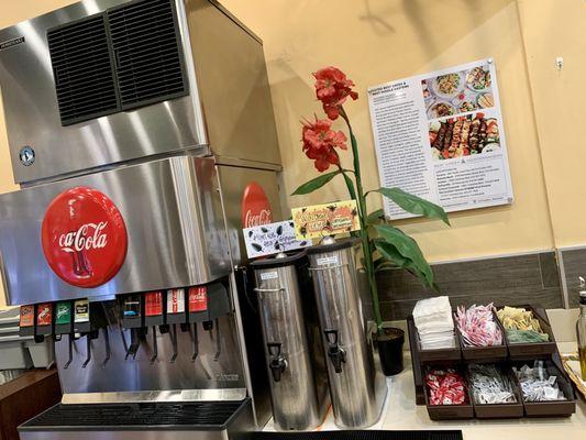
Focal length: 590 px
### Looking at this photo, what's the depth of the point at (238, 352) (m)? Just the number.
1.77

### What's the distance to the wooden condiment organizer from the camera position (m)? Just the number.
1.65

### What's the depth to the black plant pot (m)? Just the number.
1.93

